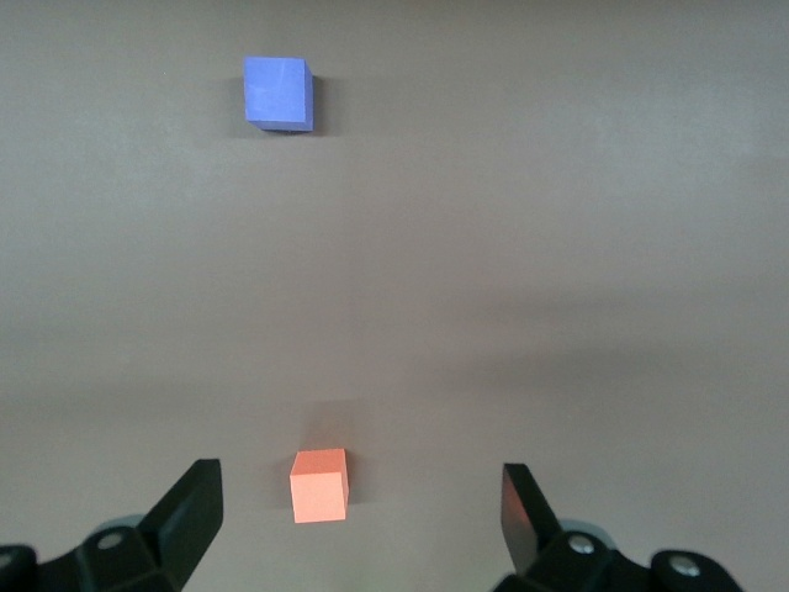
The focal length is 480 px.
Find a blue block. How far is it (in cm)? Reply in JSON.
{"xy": [277, 83], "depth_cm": 47.0}
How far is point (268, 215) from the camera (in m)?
0.55
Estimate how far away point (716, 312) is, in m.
0.60
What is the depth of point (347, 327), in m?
0.58
